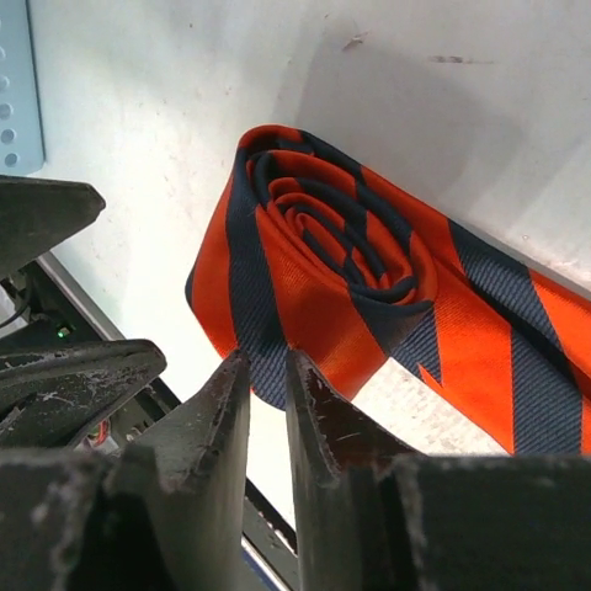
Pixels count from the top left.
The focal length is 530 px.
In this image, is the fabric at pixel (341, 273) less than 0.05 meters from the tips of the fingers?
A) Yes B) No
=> A
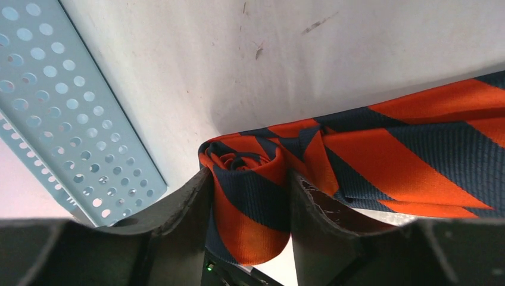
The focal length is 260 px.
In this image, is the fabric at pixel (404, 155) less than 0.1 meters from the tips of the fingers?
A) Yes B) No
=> A
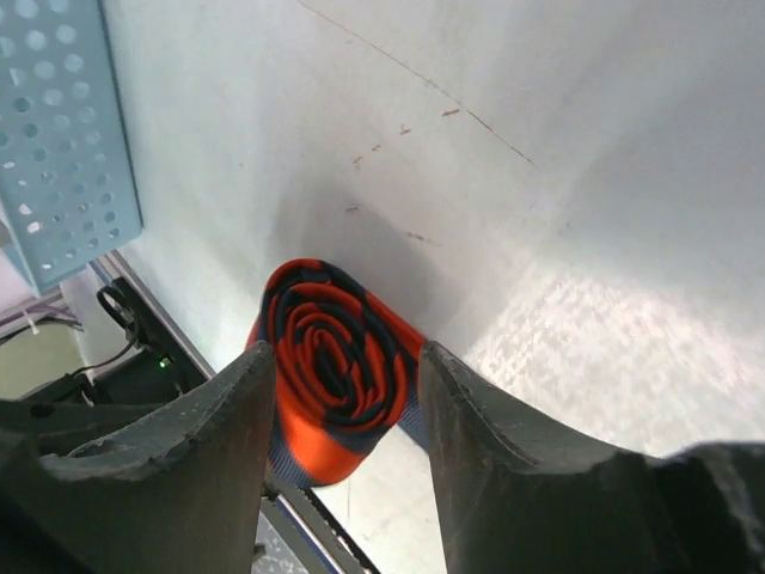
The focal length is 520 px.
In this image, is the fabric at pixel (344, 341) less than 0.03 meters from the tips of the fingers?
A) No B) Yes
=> A
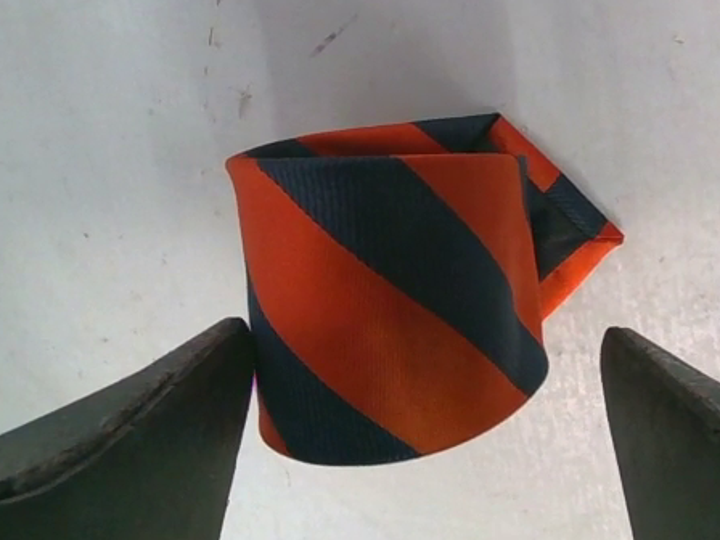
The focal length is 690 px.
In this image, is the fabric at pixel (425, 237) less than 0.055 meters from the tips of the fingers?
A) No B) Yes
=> B
